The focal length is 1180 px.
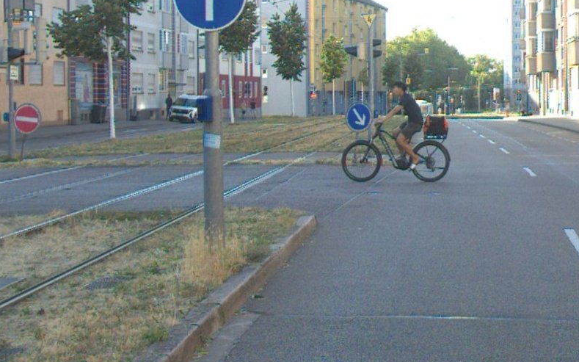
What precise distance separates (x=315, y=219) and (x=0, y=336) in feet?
21.1

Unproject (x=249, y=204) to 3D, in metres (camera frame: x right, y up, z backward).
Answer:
(-0.53, -0.30, -16.41)

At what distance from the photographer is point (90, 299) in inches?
347

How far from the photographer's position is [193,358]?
700 centimetres

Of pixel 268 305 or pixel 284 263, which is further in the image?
pixel 284 263

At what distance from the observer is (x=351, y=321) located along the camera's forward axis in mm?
8093

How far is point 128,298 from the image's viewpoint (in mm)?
8610

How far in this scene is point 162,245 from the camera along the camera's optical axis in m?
11.7

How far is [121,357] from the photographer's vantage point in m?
6.48

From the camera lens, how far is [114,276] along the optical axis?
9879 mm

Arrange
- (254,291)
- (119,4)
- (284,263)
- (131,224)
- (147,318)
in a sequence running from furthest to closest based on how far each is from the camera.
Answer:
(119,4), (131,224), (284,263), (254,291), (147,318)

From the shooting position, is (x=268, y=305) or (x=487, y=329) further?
(x=268, y=305)

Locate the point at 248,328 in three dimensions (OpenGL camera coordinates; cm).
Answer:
(-26, -91, -787)

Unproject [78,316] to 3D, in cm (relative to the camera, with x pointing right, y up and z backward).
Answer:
(-135, -83, -803)

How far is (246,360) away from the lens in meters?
6.94

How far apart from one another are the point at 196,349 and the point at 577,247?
5.94m

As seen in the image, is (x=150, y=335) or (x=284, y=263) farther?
(x=284, y=263)

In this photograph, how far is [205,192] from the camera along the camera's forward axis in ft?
60.7

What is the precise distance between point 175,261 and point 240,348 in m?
3.01

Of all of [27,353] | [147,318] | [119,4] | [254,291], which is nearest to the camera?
[27,353]

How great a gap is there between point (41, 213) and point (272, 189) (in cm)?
444

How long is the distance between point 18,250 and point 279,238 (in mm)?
2601

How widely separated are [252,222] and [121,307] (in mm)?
4985
